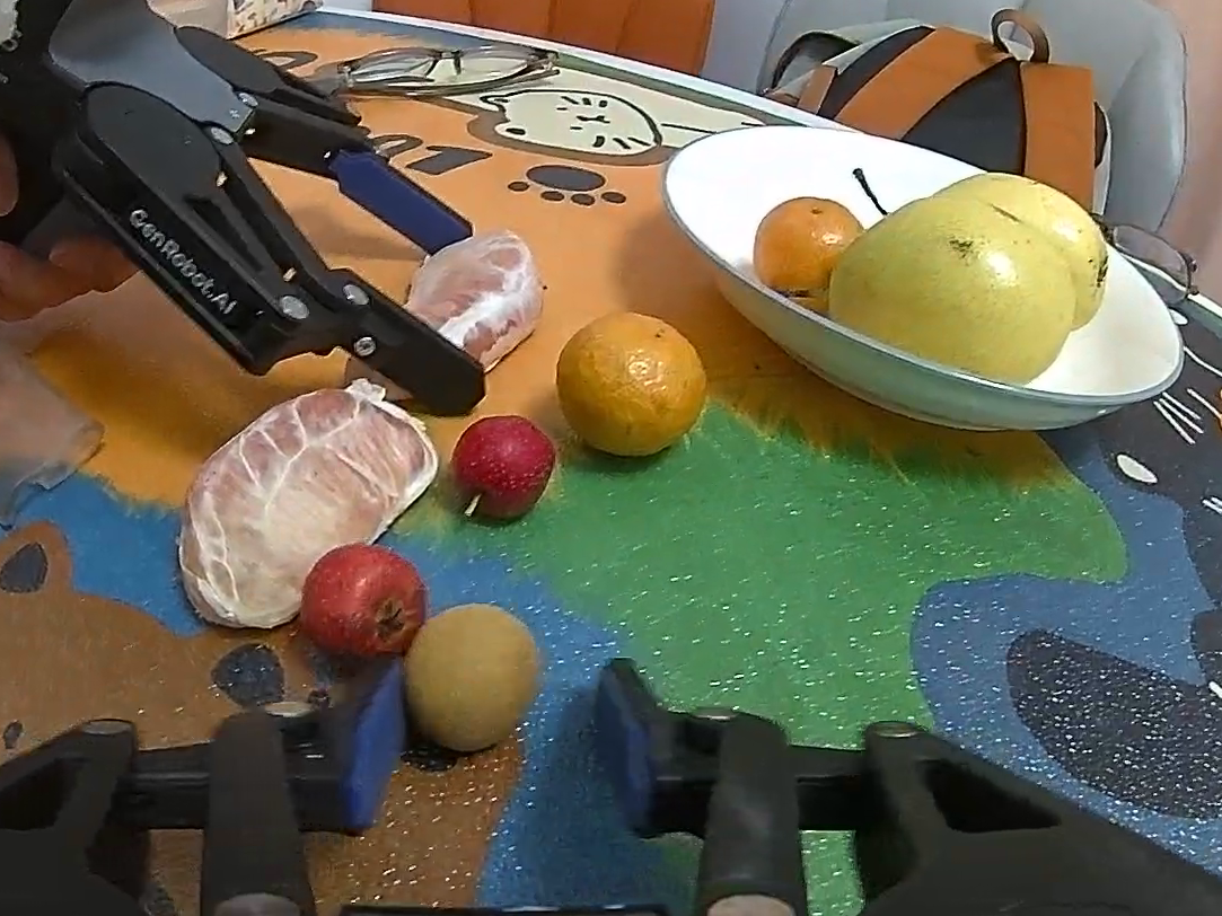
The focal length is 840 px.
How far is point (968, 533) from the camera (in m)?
0.209
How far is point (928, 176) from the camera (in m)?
0.331
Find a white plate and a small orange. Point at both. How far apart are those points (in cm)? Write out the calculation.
White plate: pixel (736, 177), depth ≈ 31.6 cm
Small orange: pixel (629, 376), depth ≈ 20.6 cm
Difference in the image plane ≈ 11.3 cm
Depth difference = 31.6 - 20.6 = 11.0 cm
Straight-line distance = sqrt(difference in the image plane^2 + depth difference^2) = sqrt(11.3^2 + 11.0^2) = 15.8 cm
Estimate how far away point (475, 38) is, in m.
0.605
